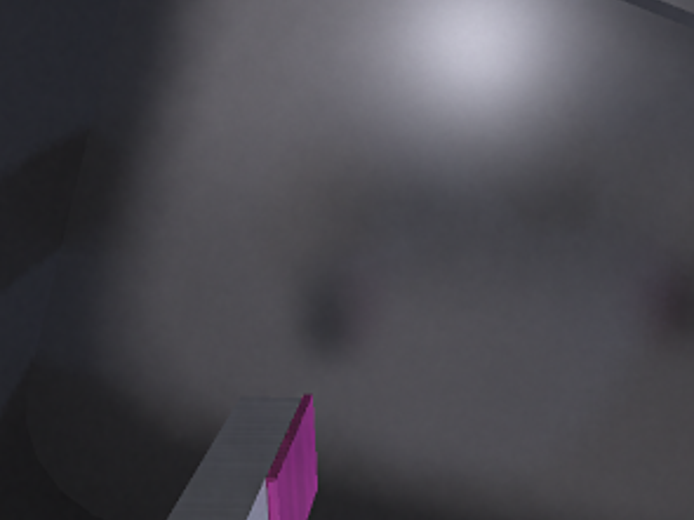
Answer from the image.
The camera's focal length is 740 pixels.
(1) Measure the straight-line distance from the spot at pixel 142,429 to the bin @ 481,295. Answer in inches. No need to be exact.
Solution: approximately 4 in
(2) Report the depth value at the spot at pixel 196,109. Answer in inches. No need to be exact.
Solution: approximately 7 in
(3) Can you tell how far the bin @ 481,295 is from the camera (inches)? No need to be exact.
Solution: approximately 7 in
